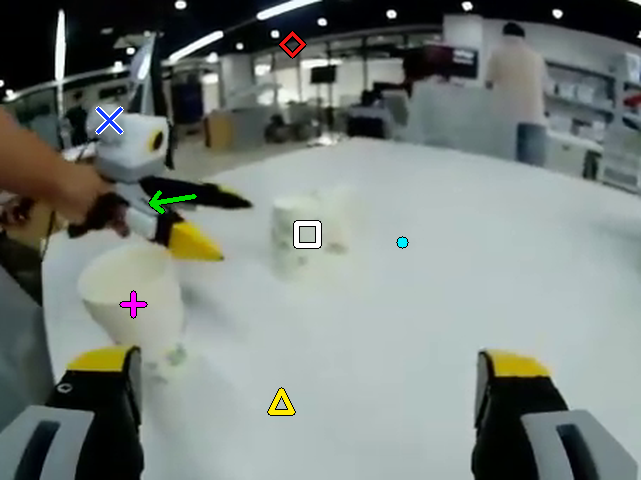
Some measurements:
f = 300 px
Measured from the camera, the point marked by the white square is 31 centimeters away.
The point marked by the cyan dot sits 40 centimeters from the camera.
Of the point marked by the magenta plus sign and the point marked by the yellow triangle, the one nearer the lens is the point marked by the magenta plus sign.
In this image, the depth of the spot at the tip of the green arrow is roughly 25 centimeters.
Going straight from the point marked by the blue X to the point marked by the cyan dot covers 38 centimeters.
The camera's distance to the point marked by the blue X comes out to 22 centimeters.
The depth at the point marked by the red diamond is 506 centimeters.
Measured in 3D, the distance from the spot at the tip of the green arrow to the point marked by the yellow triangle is 21 centimeters.
